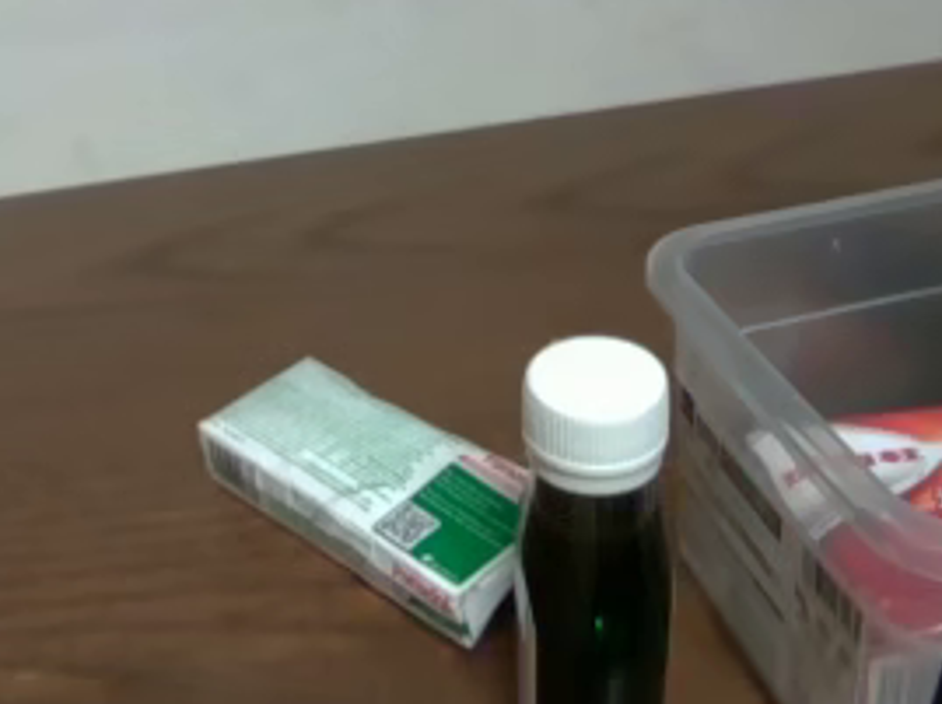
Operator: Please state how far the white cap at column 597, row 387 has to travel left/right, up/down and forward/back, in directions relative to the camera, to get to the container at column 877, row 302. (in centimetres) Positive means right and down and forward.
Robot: (+10.3, -1.7, +10.1)
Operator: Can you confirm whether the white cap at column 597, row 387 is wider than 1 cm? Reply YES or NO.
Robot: YES
